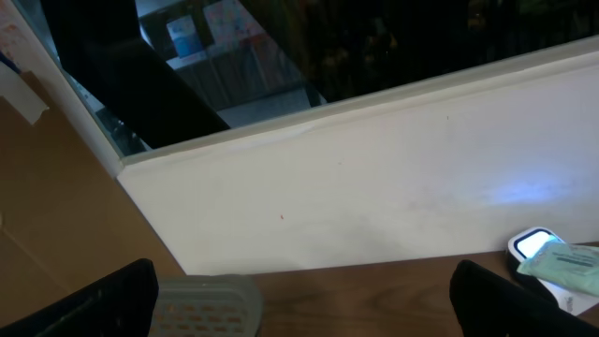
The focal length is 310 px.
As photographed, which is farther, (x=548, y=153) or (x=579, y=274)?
(x=548, y=153)

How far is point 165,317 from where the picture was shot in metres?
0.432

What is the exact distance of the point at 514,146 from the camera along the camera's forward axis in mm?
512

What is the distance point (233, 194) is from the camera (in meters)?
0.665

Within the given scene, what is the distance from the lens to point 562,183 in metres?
0.531

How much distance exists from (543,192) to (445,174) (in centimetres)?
17.6

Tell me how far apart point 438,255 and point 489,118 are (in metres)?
0.315

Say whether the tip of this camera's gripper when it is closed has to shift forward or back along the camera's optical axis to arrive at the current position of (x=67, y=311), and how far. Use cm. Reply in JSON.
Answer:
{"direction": "back", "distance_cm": 3.3}

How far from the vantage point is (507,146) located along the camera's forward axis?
0.513m

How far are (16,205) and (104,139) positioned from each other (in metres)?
0.208

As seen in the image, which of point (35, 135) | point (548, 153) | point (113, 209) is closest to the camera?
point (548, 153)

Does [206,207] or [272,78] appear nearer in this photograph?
[272,78]

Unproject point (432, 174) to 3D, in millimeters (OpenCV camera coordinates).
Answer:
(244, 10, 563)

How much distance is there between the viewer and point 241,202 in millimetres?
672

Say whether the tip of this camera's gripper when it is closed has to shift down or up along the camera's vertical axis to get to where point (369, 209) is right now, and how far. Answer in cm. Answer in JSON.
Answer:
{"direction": "down", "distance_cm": 4.8}

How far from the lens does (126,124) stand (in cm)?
66.7

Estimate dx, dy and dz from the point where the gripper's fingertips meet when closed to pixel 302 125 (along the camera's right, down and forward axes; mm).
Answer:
(4, -113, 464)

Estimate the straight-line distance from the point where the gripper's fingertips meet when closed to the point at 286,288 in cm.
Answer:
66.7

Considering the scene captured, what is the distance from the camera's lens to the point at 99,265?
2.017 ft

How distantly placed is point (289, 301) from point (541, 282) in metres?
0.471

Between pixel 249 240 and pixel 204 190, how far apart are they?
0.530ft

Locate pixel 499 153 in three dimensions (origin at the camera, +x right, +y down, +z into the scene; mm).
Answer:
(343, -26, 522)

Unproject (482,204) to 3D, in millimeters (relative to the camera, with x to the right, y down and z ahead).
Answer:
(346, 67, 577)

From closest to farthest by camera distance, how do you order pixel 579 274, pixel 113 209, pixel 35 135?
pixel 579 274, pixel 35 135, pixel 113 209

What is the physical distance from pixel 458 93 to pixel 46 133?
74.5cm

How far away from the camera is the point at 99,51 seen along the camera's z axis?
58.9 cm
